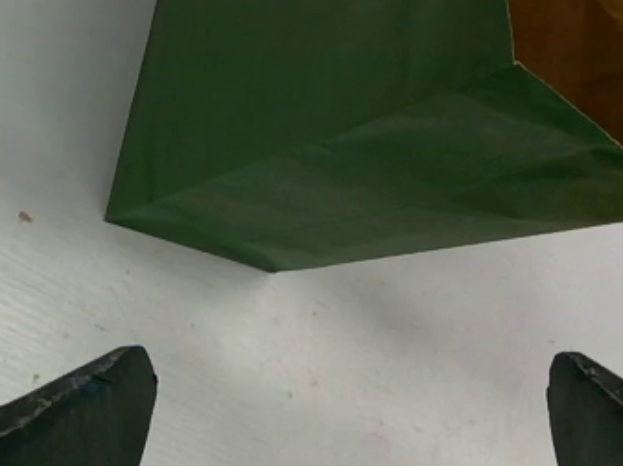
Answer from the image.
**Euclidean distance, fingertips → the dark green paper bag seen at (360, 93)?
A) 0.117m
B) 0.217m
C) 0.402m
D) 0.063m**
A

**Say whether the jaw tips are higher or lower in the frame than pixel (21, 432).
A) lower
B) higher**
B

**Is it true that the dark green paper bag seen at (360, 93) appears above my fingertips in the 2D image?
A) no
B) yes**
B

